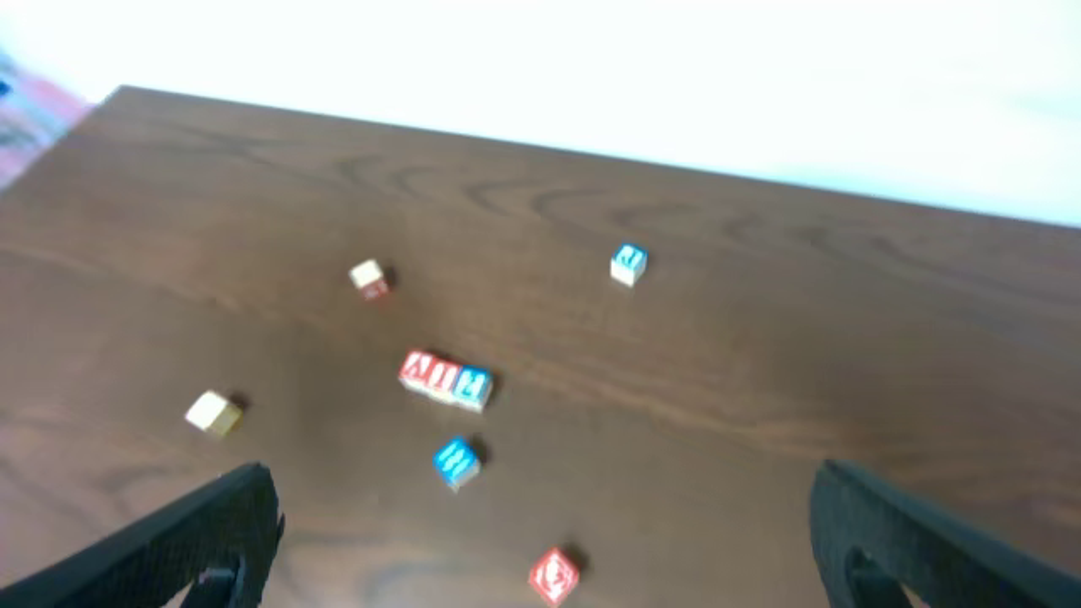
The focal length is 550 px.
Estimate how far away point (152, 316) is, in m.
0.673
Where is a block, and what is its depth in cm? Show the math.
Position in the image: (211, 414)
Opposite edges: (196, 402), (232, 426)
Apparent span = √((232 − 196)² + (426 − 402)²) = 43 px
Actual span ≈ 4.4 cm
Depth = focal length × actual span / apparent span = 550 × 4.4 / 43 = 56.3 cm
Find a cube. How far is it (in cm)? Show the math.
Position in the image: (475, 379)
Opposite edges: (466, 408), (479, 368)
Apparent span = √((479 − 466)² + (408 − 368)²) = 42 px
Actual span ≈ 4.3 cm
Depth = focal length × actual span / apparent span = 550 × 4.3 / 42 = 56.3 cm
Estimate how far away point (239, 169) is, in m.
0.807
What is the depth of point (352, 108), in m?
0.843
